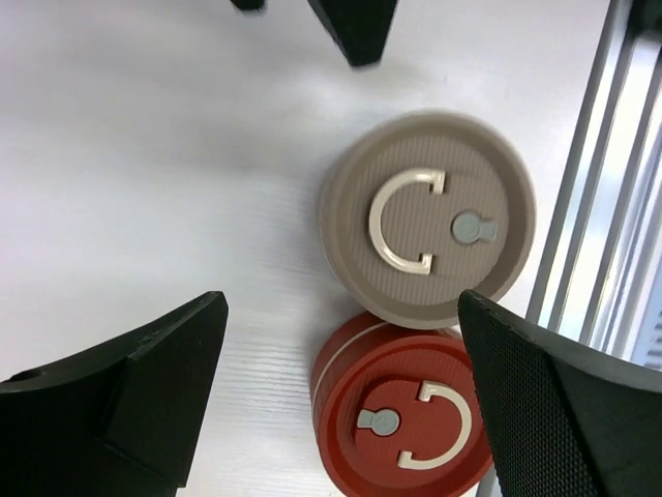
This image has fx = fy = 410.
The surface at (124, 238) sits 25.1 centimetres from the camera.
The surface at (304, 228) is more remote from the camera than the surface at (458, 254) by 4.8 centimetres.
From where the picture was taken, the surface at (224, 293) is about 26.6 centimetres away.
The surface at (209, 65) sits 24.3 centimetres from the camera.
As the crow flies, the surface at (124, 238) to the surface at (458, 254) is 20.2 centimetres.
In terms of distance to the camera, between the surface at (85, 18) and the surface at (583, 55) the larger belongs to the surface at (583, 55).
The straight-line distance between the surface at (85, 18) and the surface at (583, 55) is 32.1 centimetres.
